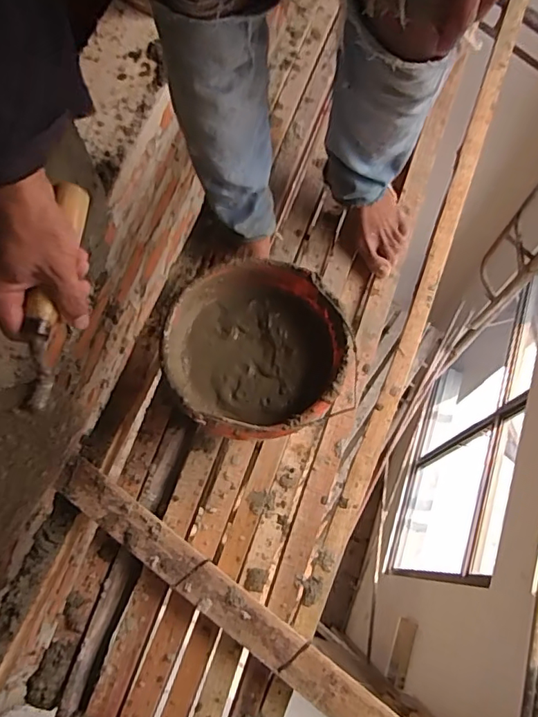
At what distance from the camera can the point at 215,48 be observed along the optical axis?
55.7cm

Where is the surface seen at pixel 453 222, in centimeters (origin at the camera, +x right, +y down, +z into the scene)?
(32.3, -23.4, 94.5)

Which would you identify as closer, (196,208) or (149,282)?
(149,282)

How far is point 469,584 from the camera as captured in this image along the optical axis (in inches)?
84.04

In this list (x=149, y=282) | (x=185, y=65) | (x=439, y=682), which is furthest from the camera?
(x=439, y=682)

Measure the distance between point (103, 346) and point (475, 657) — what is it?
1682mm

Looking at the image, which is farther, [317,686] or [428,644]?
[428,644]

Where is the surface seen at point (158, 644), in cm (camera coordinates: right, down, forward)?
(-15.4, 39.7, 70.8)

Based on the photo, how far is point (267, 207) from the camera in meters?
0.839

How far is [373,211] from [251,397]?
39.9 centimetres

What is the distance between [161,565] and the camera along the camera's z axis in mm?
707

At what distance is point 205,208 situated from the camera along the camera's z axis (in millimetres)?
921

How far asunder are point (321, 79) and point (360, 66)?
550 millimetres

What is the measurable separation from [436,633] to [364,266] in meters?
2.038

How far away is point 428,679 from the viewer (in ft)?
7.143

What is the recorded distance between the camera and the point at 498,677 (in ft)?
5.103

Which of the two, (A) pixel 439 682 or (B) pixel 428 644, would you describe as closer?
(A) pixel 439 682

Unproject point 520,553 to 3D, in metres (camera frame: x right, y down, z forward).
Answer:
(0.836, 0.649, 1.699)

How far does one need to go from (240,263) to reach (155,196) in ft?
1.523

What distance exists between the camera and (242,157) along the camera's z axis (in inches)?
28.31

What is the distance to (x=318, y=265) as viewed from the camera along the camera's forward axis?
3.019ft

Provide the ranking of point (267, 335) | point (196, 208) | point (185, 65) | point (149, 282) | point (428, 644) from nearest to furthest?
point (185, 65) < point (267, 335) < point (149, 282) < point (196, 208) < point (428, 644)

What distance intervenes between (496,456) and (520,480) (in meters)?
0.482
